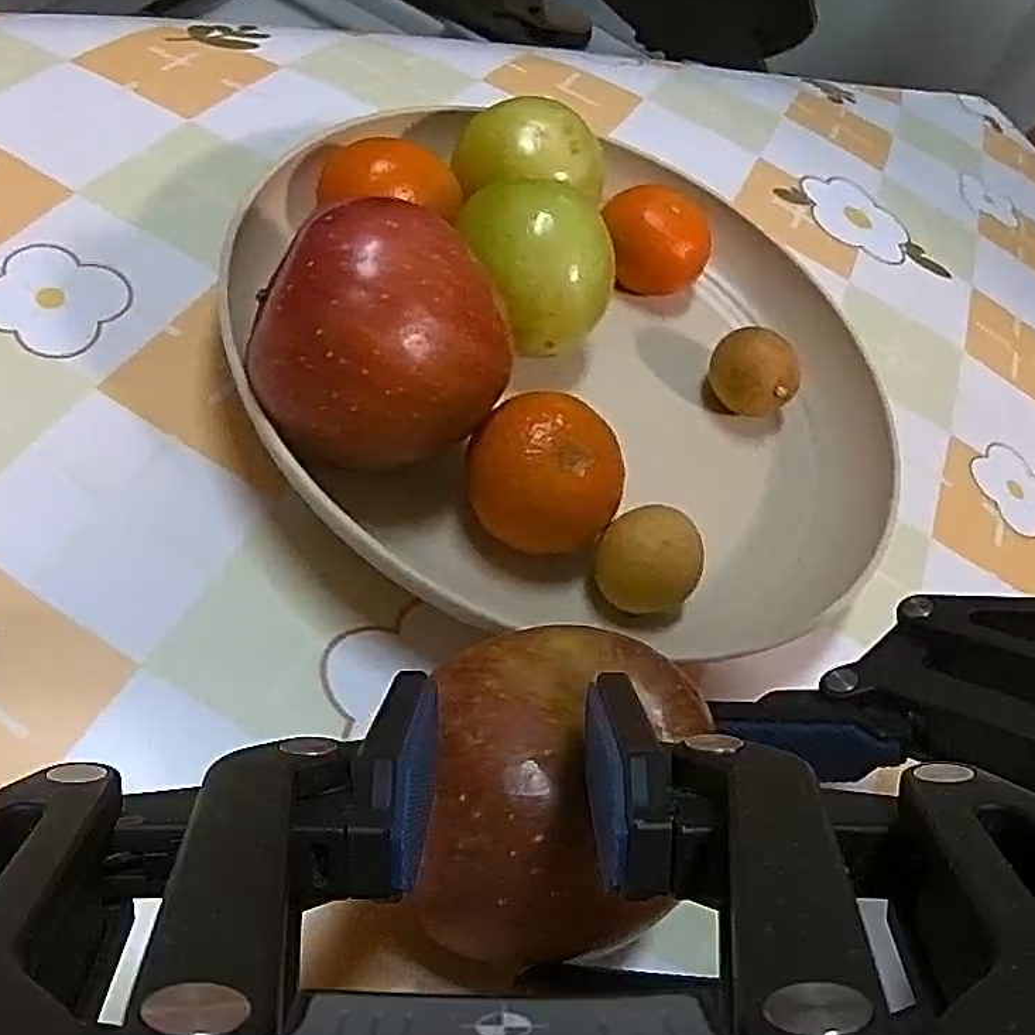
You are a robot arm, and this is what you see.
direction to move the green fruit at pixel x=538, y=237 to reach the pale round bowl at pixel x=790, y=499, left or right: right
Vertical direction in the photo, the pale round bowl at pixel x=790, y=499 to the red apple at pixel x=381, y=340: up.
The answer for where the pale round bowl at pixel x=790, y=499 is vertically in the image relative to the green fruit at pixel x=538, y=237 is down.
In this picture, the red apple is positioned, with respect to the pale round bowl at pixel x=790, y=499, to the left.
